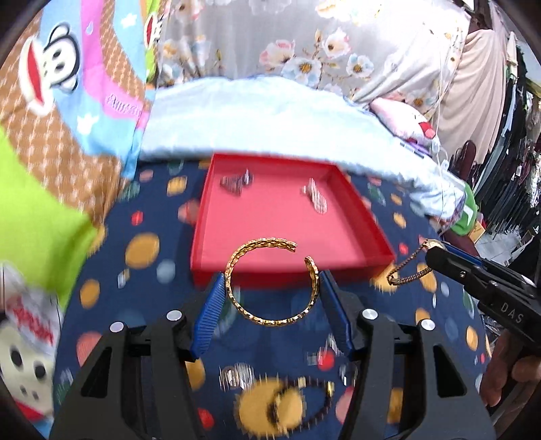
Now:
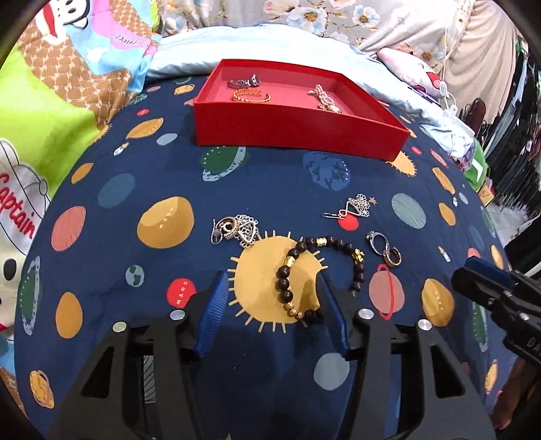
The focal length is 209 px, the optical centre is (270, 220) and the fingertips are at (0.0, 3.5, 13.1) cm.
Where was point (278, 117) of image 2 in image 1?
[270, 275]
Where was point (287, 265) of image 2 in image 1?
[276, 404]
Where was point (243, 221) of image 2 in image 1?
[242, 368]
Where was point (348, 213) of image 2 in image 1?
[326, 351]
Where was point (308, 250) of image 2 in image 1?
[291, 389]
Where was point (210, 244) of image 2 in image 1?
[218, 389]
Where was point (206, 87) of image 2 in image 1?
[200, 213]
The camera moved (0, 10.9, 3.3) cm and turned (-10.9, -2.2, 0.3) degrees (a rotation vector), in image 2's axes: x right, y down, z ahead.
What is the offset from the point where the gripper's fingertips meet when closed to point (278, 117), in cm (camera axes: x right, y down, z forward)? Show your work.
Same point in image 1: (270, 275)
Lens distortion: too large to triangulate
Estimated depth ≈ 17.6 cm
Right of the camera ≈ 0.7 cm
Down from the camera ≈ -9.5 cm
Offset = (right, down, depth) - fingertips = (0.7, -9.5, 17.6) - (0.0, 3.5, 13.1) = (0.7, -13.0, 4.5) cm
If I closed now, would that point be between the fingertips? no
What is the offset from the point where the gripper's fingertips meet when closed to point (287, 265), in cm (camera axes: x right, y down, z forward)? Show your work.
Same point in image 1: (276, 404)
Lens distortion: too large to triangulate
Estimated depth ≈ 13.2 cm
Right of the camera = (x - centre x) × depth / focal length = (287 - 270) × 13.2 / 209 = 1.1 cm
Down from the camera = (y - centre y) × depth / focal length = (265 - 220) × 13.2 / 209 = 2.8 cm
Offset = (right, down, depth) - fingertips = (1.1, 2.8, 13.2) - (0.0, 3.5, 13.1) = (1.1, -0.7, 0.1) cm
If I closed now, would that point be between the fingertips? yes
